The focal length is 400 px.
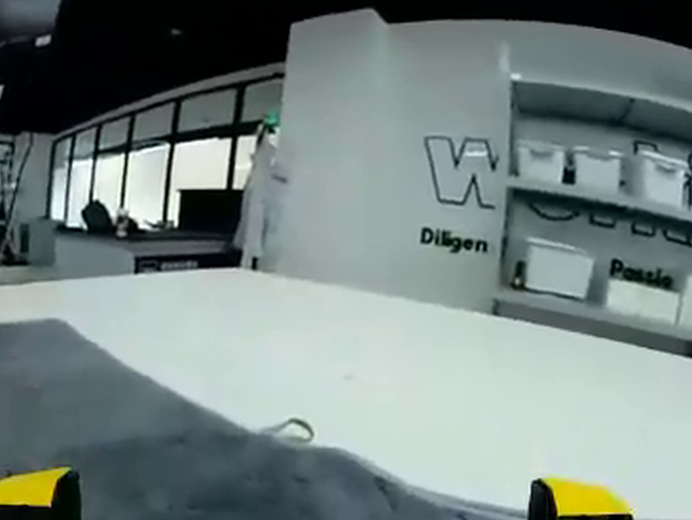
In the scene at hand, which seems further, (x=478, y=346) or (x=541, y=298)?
(x=541, y=298)

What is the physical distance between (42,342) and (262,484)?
317 millimetres

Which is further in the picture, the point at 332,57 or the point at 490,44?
the point at 332,57

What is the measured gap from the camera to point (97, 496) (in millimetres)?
153

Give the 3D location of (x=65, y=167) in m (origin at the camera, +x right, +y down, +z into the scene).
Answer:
(-4.720, -1.728, 5.560)

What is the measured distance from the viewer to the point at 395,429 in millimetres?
305

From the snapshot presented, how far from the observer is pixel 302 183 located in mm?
2943

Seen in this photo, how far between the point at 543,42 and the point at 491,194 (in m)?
1.22

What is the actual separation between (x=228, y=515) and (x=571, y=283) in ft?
7.22

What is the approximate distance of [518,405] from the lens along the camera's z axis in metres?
0.38

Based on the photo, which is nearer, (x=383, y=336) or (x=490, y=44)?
(x=383, y=336)

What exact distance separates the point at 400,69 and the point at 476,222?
125.1 cm

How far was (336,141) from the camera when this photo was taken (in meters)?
2.84

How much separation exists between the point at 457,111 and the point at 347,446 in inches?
106.20

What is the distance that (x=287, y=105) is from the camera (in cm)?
297.2

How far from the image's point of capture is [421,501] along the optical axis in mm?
193

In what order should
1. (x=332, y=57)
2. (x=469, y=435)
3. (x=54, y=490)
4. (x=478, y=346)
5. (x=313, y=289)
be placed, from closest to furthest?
(x=54, y=490) → (x=469, y=435) → (x=478, y=346) → (x=313, y=289) → (x=332, y=57)

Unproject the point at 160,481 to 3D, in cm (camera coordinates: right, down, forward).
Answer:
(-10.0, 12.1, 18.0)

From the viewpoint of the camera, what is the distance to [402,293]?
276.3 centimetres

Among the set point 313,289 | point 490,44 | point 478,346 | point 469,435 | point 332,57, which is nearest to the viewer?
point 469,435

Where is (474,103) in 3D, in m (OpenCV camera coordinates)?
(0.900, -1.078, 2.524)

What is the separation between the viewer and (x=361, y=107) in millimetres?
2778

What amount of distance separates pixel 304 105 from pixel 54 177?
5.42 metres
